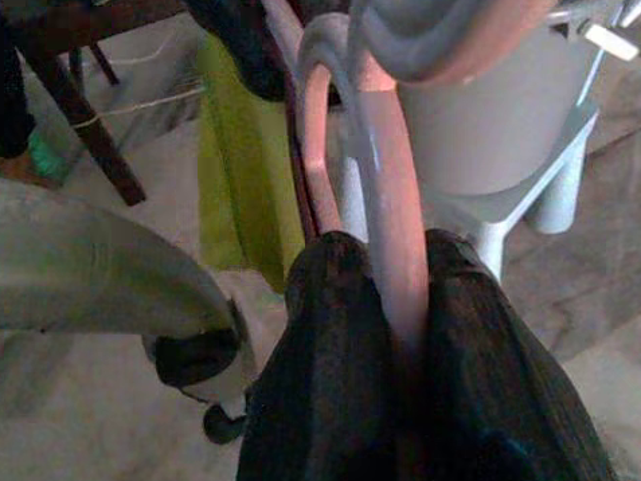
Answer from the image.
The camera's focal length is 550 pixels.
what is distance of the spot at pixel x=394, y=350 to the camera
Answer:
67 mm
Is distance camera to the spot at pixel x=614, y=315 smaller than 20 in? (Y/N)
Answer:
N
